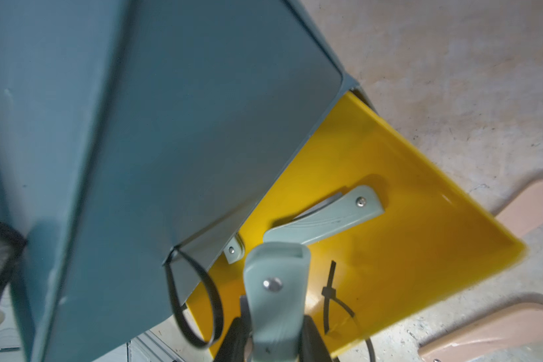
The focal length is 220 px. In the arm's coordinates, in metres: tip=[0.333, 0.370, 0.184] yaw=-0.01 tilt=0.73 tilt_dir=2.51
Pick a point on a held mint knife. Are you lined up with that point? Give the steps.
Held mint knife: pixel (274, 286)
Where the gripper would land if lowered straight down: (275, 318)
Gap right in the picture ≈ 0.009 m
Gap up in the picture ≈ 0.021 m
Picture right, in the arm's axes = (cos(yaw), sin(yaw)) = (cos(-0.01), sin(-0.01)) = (1.000, -0.010)
Picture up, in the arm's axes = (-sin(yaw), cos(yaw)) = (0.010, 1.000)
Move = gap right × picture right + gap up × picture up = 0.009 × (1.000, -0.010) + 0.021 × (0.010, 1.000) = (0.009, 0.021) m
New position = tip + move = (0.333, 0.370) + (0.009, 0.021) = (0.342, 0.391) m
Distance to move = √(0.009² + 0.021²) = 0.023 m
Lined up (within 0.02 m)? 0.023 ≥ 0.02, so no
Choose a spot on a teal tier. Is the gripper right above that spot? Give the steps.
Teal tier: pixel (225, 116)
Where the gripper would land if lowered straight down: (275, 318)
Gap right in the picture ≈ 0.007 m (measured in the arm's xy plane; from this camera angle, the point appears left of the landing spot)
Gap up in the picture ≈ 0.071 m
Picture right, in the arm's axes = (cos(yaw), sin(yaw)) = (cos(-0.01), sin(-0.01)) = (1.000, -0.010)
Picture up, in the arm's axes = (-sin(yaw), cos(yaw)) = (0.010, 1.000)
Move = gap right × picture right + gap up × picture up = 0.007 × (1.000, -0.010) + 0.071 × (0.010, 1.000) = (0.008, 0.071) m
New position = tip + move = (0.333, 0.370) + (0.008, 0.071) = (0.341, 0.441) m
Distance to move = √(0.008² + 0.071²) = 0.071 m
Lined up (within 0.02 m)? 0.071 ≥ 0.02, so no
